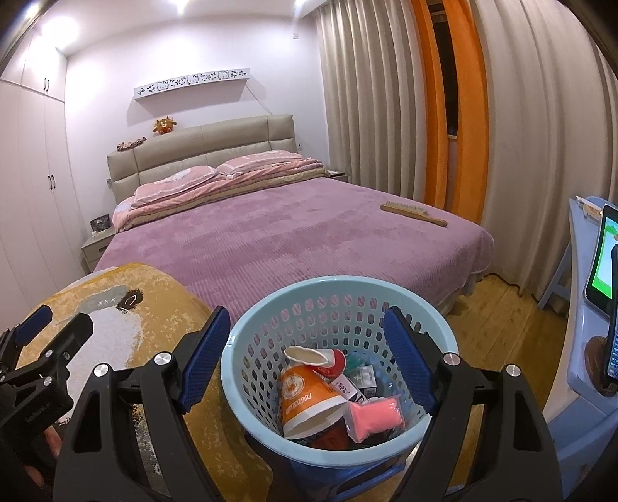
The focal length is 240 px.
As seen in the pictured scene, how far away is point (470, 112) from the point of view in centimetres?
107.2

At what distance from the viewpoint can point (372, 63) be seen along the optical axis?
149.0 cm

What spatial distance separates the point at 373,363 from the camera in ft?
1.238

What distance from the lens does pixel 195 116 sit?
5.957 feet

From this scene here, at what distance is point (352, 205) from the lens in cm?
116.6

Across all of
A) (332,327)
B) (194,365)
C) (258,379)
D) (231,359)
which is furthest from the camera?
(332,327)

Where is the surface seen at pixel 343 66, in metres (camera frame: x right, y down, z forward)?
(0.334, -1.827, 1.815)

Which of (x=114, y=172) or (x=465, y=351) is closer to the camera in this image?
(x=465, y=351)

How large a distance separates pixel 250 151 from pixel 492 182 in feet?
6.564

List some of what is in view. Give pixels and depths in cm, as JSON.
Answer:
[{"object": "basket", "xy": [247, 370], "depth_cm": 25.3}]

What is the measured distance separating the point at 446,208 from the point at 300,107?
1.842 metres

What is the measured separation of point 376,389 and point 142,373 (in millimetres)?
381

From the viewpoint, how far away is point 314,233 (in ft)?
2.959

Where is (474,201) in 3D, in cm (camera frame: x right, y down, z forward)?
(112.0, -33.4, 130.4)

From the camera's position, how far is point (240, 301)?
578 mm

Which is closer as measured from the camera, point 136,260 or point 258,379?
point 258,379

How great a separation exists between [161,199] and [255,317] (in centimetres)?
146.3

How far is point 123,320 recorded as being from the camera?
9.82 inches
